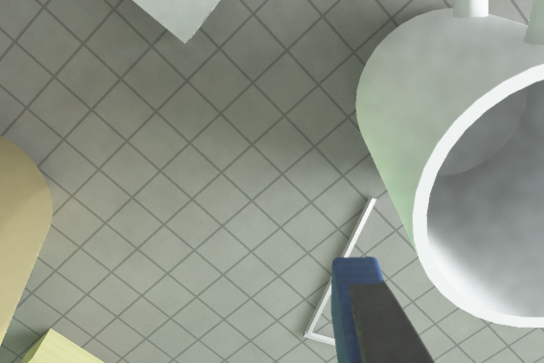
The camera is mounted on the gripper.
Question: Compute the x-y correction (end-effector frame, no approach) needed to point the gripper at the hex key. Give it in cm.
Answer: 5.2 centimeters to the right / 7.2 centimeters down

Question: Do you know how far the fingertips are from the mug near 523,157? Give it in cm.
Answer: about 14.5 centimeters

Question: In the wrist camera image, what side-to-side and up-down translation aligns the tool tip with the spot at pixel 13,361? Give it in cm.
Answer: 9.6 centimeters to the left / 11.5 centimeters down

